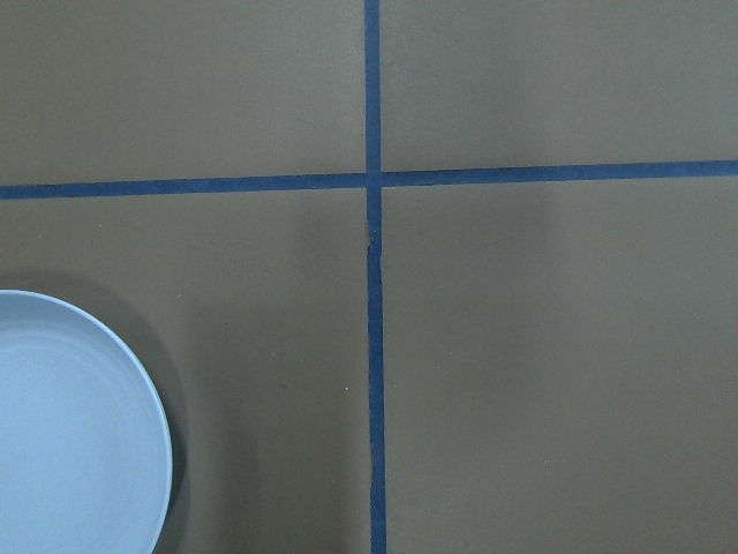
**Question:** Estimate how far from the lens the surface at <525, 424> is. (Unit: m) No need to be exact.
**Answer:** 0.35 metres.

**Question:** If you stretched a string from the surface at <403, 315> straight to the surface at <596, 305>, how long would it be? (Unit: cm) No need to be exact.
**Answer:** 13 centimetres.

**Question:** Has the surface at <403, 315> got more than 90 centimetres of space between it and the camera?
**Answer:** No.

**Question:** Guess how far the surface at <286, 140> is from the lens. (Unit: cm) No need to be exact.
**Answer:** 37 centimetres.

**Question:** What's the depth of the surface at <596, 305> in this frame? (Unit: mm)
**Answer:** 353 millimetres.

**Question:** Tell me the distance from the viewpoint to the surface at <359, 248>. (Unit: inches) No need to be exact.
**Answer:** 14 inches.

